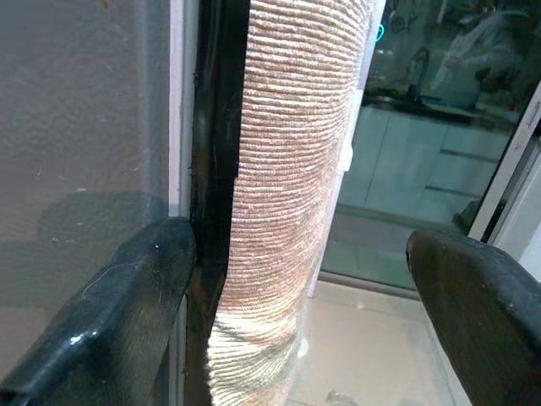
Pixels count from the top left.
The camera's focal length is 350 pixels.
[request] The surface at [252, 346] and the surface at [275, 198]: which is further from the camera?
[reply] The surface at [252, 346]
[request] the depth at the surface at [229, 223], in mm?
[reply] 90 mm
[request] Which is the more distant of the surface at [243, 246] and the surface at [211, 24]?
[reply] The surface at [243, 246]
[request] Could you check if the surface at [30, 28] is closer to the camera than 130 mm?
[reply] Yes
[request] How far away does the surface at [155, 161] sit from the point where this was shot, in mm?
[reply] 89 mm
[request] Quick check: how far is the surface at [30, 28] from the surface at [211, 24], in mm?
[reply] 41 mm
